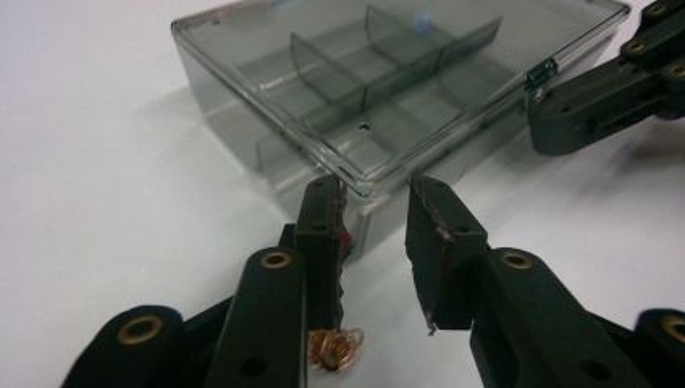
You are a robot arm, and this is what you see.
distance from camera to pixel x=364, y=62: 9 inches
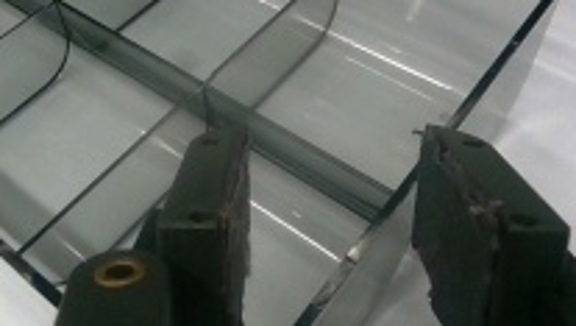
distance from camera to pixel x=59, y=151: 7 inches
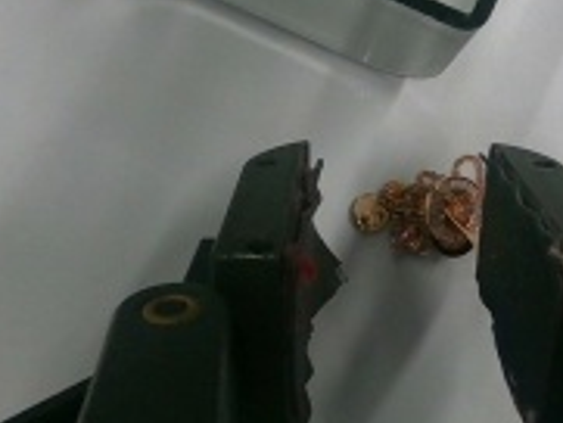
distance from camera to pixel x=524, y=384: 3 inches
